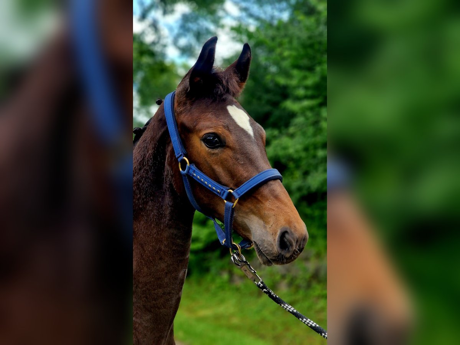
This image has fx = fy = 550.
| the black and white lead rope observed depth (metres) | 1.31 |
